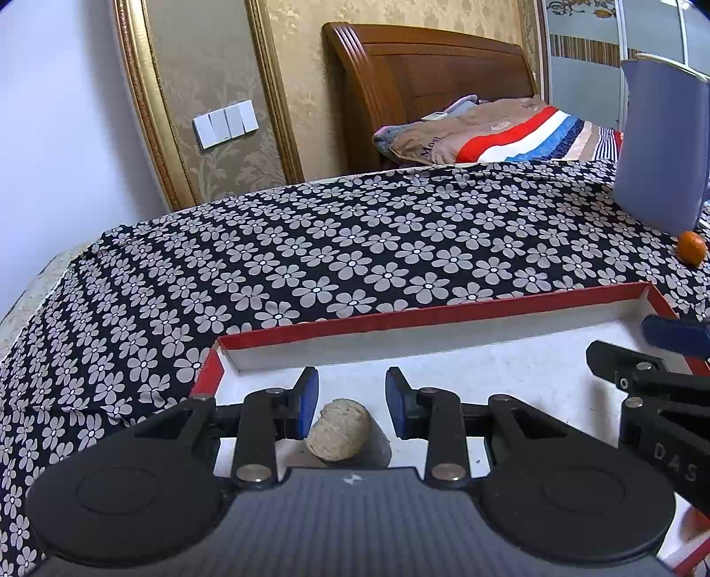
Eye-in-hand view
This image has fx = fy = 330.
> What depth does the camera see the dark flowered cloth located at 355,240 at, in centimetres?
approx. 34.7 cm
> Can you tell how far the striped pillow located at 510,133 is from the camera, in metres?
approx. 0.995 m
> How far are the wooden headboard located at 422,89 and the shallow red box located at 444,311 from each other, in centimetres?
approx. 124.8 cm
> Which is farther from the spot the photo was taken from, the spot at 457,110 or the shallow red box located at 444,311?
the spot at 457,110
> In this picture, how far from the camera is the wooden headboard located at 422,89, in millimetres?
approx. 1108 mm
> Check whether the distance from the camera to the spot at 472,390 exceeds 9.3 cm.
yes
